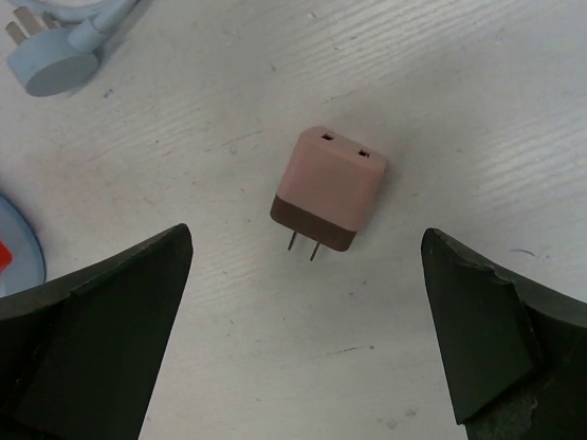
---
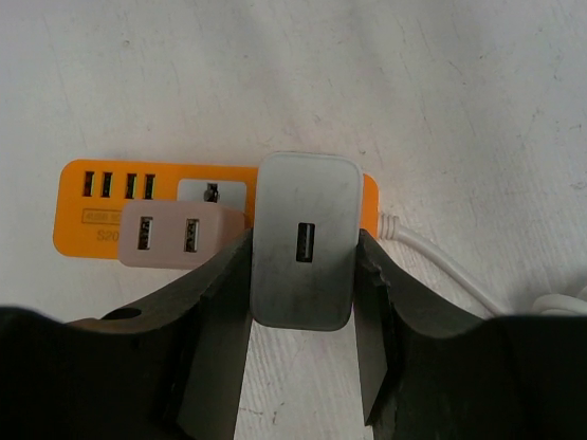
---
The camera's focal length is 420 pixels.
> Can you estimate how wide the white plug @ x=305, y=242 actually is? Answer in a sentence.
I'd put it at 31mm.
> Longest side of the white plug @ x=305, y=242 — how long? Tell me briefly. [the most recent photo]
Maybe 52mm.
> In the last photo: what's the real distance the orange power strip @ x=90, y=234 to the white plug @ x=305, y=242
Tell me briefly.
Around 133mm, point to point.
